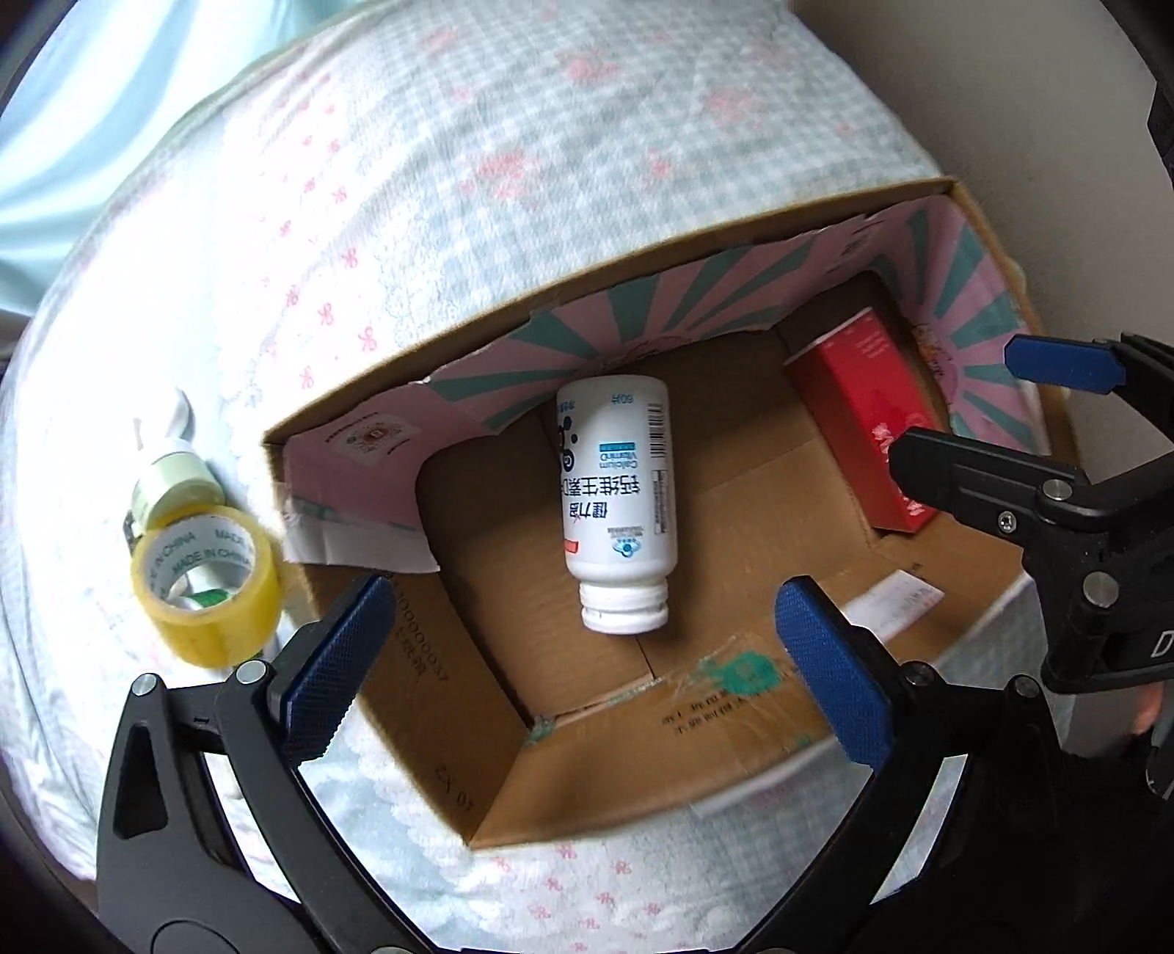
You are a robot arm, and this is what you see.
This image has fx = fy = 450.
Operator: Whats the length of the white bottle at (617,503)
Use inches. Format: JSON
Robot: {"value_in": 4.1}
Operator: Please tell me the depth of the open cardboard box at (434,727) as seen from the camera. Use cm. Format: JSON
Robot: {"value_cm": 14.4}
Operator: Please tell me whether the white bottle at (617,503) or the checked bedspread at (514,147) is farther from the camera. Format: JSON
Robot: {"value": "checked bedspread"}
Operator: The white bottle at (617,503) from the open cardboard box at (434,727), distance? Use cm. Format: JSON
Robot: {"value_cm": 11.3}
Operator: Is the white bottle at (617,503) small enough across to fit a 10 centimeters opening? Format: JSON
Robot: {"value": true}
